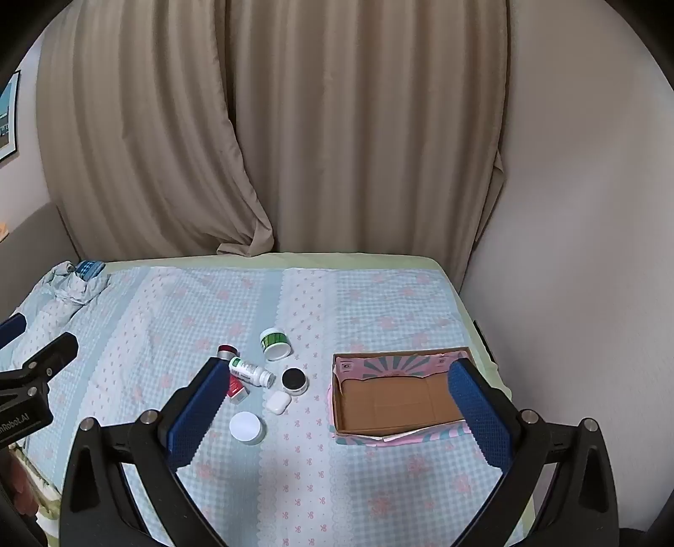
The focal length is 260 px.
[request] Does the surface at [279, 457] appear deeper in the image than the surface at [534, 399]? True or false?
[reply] false
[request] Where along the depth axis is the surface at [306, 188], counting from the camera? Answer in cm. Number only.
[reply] 89.1
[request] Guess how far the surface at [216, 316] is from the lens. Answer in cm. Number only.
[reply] 72.3
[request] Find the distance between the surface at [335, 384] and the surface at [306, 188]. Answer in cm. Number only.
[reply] 68.9
